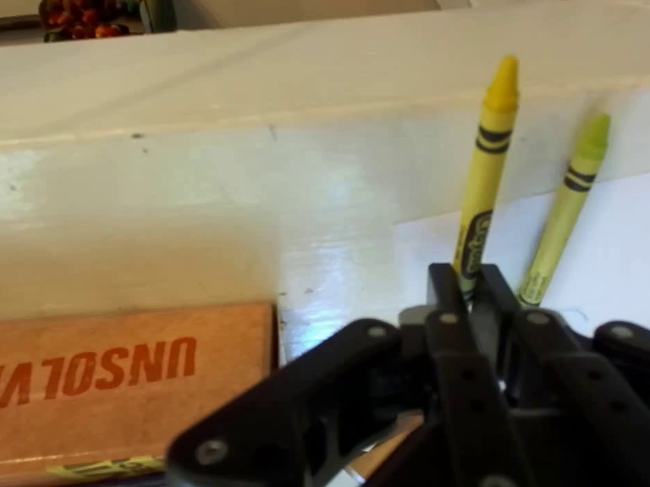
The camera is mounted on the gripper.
farther from camera: point [132, 334] than point [410, 127]? (Y/N)

Y

Please tell me the depth of the countertop at pixel [332, 269] as seen from the camera.

17.7 cm

Please tell me the depth of point [342, 222] as seen from the camera.

16.2 cm

Quick one: depth of point [348, 43]?

15.9 cm

Say the depth of point [637, 205].

16.4 cm

Looking at this photo, what's the depth of point [474, 271]?

15.7 cm

